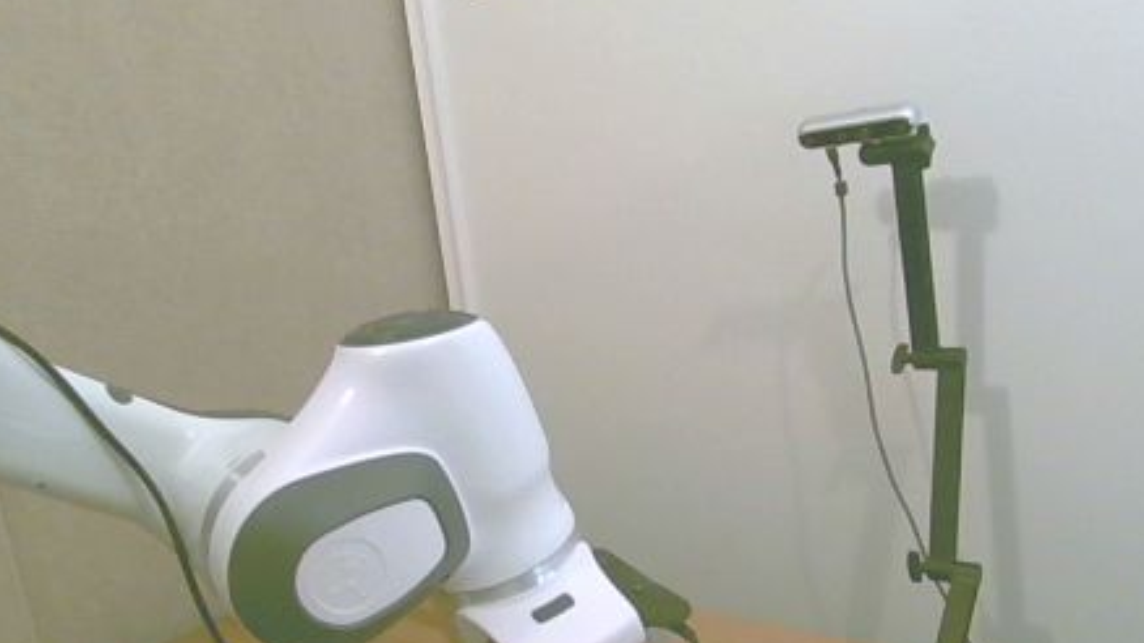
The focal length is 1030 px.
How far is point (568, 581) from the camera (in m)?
0.508
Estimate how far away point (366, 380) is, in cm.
46.5
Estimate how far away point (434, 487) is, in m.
0.459
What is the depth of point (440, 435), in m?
0.471
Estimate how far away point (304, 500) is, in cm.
43.8
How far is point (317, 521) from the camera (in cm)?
43.4
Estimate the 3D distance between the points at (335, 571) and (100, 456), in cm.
14.9
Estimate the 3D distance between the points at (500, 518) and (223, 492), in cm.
12.9
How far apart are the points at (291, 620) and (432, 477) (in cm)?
8.6
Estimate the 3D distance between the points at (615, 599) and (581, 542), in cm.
4.3
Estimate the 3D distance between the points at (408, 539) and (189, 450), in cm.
14.9
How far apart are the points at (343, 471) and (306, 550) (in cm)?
3.8
